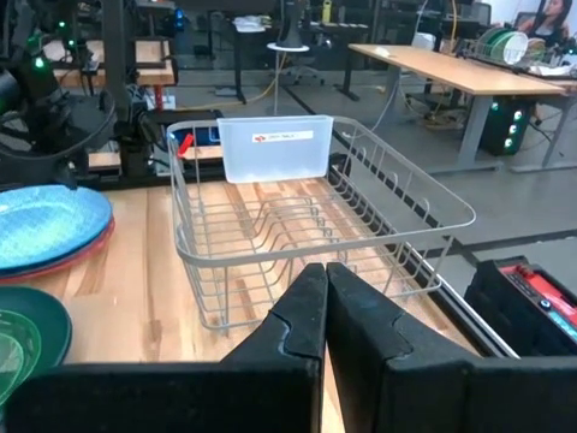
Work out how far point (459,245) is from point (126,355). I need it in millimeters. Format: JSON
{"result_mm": 2024}
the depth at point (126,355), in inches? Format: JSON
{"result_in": 16.3}
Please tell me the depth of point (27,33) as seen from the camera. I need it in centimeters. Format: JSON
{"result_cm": 42.8}
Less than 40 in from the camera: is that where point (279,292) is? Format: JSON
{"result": true}
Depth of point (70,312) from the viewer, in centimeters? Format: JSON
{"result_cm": 46.1}
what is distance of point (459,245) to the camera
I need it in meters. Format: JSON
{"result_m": 2.110}
